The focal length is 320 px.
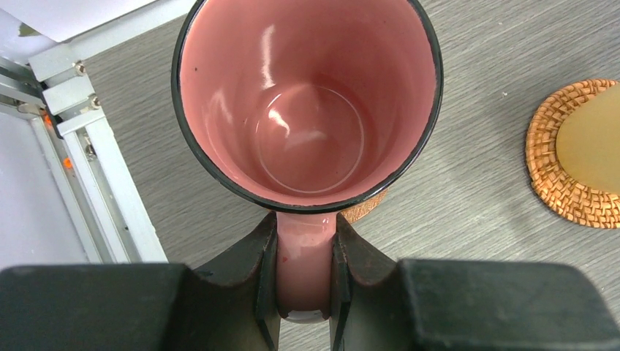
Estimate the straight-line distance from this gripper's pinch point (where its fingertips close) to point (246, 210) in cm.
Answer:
8.6

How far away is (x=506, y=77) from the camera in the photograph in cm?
23.1

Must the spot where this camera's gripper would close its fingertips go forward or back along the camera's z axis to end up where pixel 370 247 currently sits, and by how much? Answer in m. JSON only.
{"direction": "back", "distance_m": 0.054}

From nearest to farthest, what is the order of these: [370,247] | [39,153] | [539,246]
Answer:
[370,247] → [539,246] → [39,153]

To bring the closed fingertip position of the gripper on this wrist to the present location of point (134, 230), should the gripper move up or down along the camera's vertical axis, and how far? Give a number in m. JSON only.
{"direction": "down", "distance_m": 0.022}

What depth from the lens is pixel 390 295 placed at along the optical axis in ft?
0.138

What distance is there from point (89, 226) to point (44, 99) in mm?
107

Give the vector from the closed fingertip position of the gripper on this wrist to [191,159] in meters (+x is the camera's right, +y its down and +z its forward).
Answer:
(-0.082, -0.031, 0.078)

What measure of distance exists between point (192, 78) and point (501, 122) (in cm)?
22.0

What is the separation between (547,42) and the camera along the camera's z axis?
0.233 meters

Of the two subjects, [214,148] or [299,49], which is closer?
[214,148]

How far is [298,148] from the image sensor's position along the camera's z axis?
146mm

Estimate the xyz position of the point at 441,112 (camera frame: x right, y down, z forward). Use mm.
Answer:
(96, -47, 230)

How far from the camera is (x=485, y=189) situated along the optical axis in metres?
0.226

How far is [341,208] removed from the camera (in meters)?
0.088

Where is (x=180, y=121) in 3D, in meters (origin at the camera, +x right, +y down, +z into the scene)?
(-0.038, -0.016, 0.092)

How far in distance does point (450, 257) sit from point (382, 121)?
0.139 metres

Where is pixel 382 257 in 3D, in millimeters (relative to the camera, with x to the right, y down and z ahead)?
(20, 22, 87)

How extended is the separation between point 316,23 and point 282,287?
9.8 cm

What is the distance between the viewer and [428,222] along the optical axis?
8.82 inches

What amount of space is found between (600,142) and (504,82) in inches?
2.94

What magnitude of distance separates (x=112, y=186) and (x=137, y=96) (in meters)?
0.071

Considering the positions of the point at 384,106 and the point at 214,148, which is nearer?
the point at 214,148

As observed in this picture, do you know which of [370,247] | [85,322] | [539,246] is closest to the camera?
[85,322]

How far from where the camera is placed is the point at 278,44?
0.416ft

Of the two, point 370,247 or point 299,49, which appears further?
point 299,49

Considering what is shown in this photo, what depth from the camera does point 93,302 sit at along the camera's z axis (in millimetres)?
31
